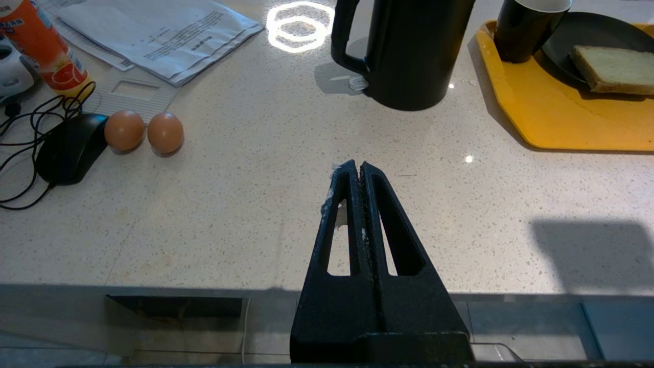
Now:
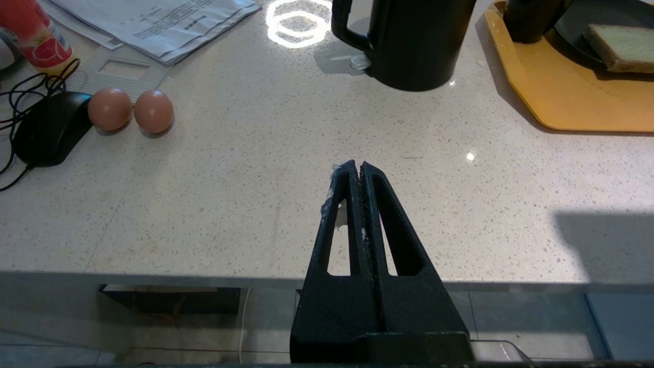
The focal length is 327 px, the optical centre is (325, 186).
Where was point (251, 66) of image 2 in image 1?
[255, 86]
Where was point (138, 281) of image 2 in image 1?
[153, 293]
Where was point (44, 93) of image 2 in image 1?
[61, 114]
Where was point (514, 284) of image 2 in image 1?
[504, 295]
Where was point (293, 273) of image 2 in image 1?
[296, 285]
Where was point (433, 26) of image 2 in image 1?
[426, 54]
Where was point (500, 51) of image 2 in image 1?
[490, 72]
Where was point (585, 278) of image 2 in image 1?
[564, 290]
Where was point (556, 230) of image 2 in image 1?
[539, 245]
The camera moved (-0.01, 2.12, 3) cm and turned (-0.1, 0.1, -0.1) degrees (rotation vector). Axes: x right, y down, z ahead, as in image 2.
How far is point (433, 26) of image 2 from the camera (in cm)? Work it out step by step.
In image 1: (426, 54)
Lens distortion: small
Without the rotation = (426, 54) rotated by (0.1, -0.1, 0.1) degrees = (426, 54)
Disparity in y = 54 − 26 = 28 px
Pixels from centre = 54 − 186 = -132 px
Depth = (focal length × move down − pixels from centre × move ahead) ÷ disparity = (327 × 2.12 − (-132) × 3) ÷ 28 = (693.24 − (-396)) ÷ 28 = 1089.24 ÷ 28 = 38.9 cm
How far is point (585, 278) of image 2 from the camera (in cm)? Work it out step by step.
In image 1: (564, 290)
Lens distortion: small
Without the rotation = (564, 290) rotated by (0.1, -0.1, 0.1) degrees = (563, 290)
Disparity in x = 563 − 585 = -22 px
Pixels from centre = 563 − 325 = 238 px
Depth = (focal length × move right − pixels from centre × move ahead) ÷ disparity = (327 × (-0.01) − 238 × 3) ÷ (-22) = (-3.27 − 714) ÷ (-22) = -717.27 ÷ (-22) = 32.6 cm
